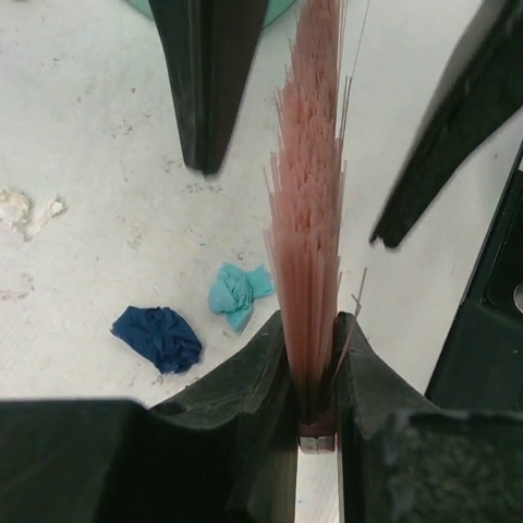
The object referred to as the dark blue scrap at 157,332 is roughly 6.4cm long.
